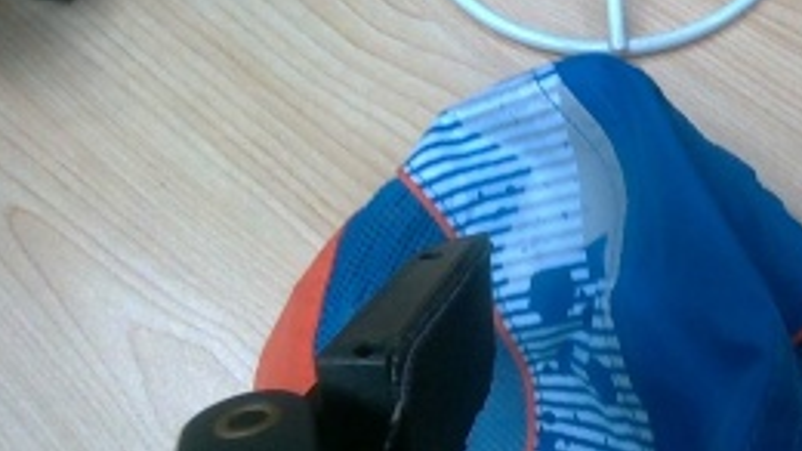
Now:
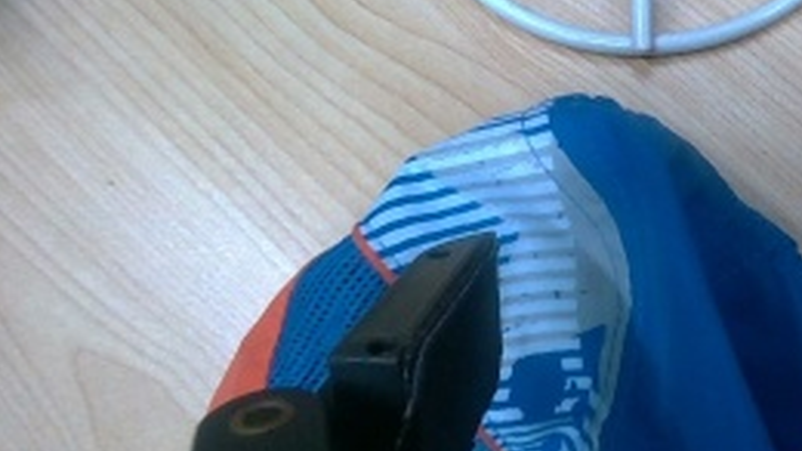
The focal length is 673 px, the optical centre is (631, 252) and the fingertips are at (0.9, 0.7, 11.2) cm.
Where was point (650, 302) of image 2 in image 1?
[643, 205]
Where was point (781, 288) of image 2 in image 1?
[745, 201]
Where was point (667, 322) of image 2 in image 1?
[660, 219]
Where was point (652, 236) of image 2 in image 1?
[643, 150]
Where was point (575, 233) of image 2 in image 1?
[578, 159]
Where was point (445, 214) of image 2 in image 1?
[472, 154]
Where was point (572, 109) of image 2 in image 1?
[572, 57]
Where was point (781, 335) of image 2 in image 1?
[748, 231]
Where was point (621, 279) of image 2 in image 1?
[618, 190]
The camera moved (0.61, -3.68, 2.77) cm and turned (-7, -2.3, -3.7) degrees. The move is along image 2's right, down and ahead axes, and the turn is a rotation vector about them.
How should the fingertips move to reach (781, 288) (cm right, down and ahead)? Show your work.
Match in image 1: (745, 201)
Lens distortion: small
With the camera's turn undone = (745, 201) rotated by (7, 2.3, 3.7) degrees = (781, 125)
Shift in y = 125 − 288 = -163 px
Pixels from centre = 125 − 252 = -127 px
Depth = (focal length × move down − pixels from centre × move ahead) ÷ shift = (673 × (-3.68) − (-127) × 2.77) ÷ (-163) = (-2476.64 − (-351.79)) ÷ (-163) = -2124.85 ÷ (-163) = 13.0 cm
Right of the camera = (x − centre x) × depth ÷ focal length = (781 − 631) × 13.0 ÷ 673 = 2.9 cm
Down from the camera = (y − centre y) × depth ÷ focal length = (288 − 252) × 13.0 ÷ 673 = 0.7 cm
From the fingertips = (right, down, depth) − fingertips = (2.9, 0.7, 13.0) − (0.9, 0.7, 11.2) = (2.0, 0.0, 1.8) cm
Is that point where the fingertips would close? no
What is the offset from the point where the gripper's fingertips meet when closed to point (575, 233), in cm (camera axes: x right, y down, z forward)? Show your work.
Match in image 1: (578, 159)
Lens distortion: small
With the camera's turn undone = (578, 159) rotated by (7, 2.3, 3.7) degrees = (613, 71)
Shift in y = 71 − 233 = -162 px
Pixels from centre = 71 − 252 = -181 px
Depth = (focal length × move down − pixels from centre × move ahead) ÷ shift = (673 × (-3.68) − (-181) × 2.77) ÷ (-162) = (-2476.64 − (-501.37)) ÷ (-162) = -1975.27 ÷ (-162) = 12.2 cm
Right of the camera = (x − centre x) × depth ÷ focal length = (575 − 631) × 12.2 ÷ 673 = -1.0 cm
Down from the camera = (y − centre y) × depth ÷ focal length = (233 − 252) × 12.2 ÷ 673 = -0.3 cm
From the fingertips = (right, down, depth) − fingertips = (-1.0, -0.3, 12.2) − (0.9, 0.7, 11.2) = (-1.9, -1.0, 1.0) cm
Is that point where the fingertips would close? maybe
